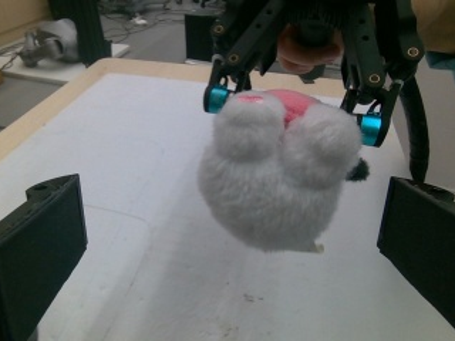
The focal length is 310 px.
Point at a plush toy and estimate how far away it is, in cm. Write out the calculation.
Pixel: (280, 158)
Edges: (257, 246), (307, 96)
Span in the image = √((307 - 257)² + (246 - 96)²) = 158 px
Real span ≈ 5.3 cm
Depth = focal length · real span / span in the image = 310 · 5.3 / 158 = 10.4 cm
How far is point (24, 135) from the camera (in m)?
0.48
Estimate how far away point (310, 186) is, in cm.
9.4
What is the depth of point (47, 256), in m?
0.07
